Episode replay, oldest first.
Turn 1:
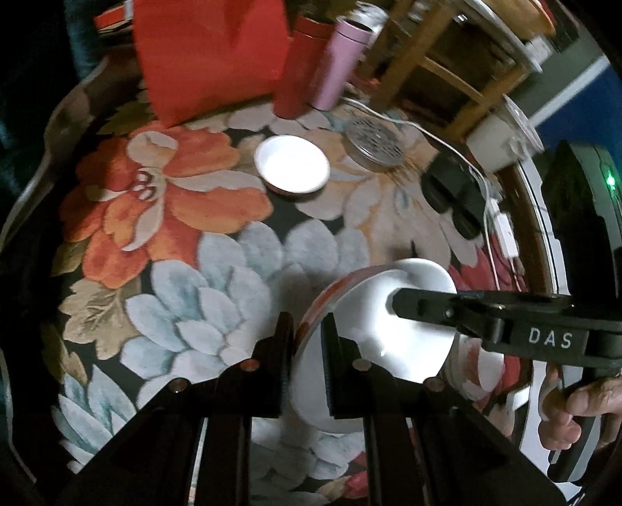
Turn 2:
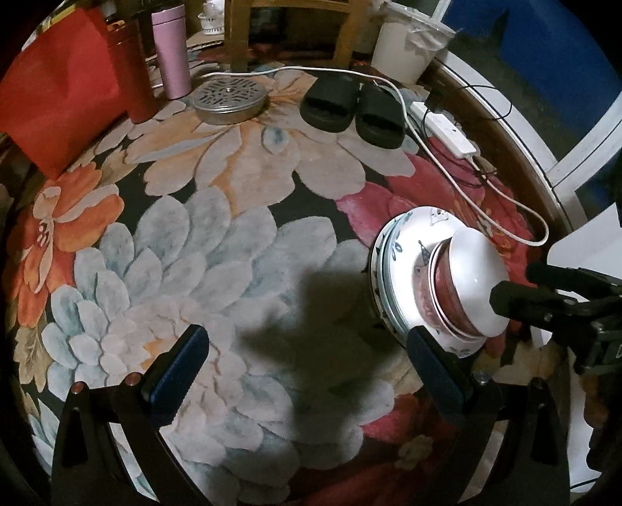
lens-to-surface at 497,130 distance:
433 millimeters
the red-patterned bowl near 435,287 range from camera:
198 millimeters
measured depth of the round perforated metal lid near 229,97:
334 millimeters
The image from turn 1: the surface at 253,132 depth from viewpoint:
393 millimeters
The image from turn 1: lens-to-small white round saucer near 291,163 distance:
367 millimeters
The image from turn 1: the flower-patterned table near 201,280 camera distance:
298 millimeters
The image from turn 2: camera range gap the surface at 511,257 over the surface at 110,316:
146 millimeters
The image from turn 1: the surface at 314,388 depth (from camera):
121 millimeters
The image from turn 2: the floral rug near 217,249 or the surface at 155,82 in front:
the floral rug near 217,249
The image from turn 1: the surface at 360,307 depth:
144 millimeters
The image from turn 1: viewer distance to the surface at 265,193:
363 millimeters
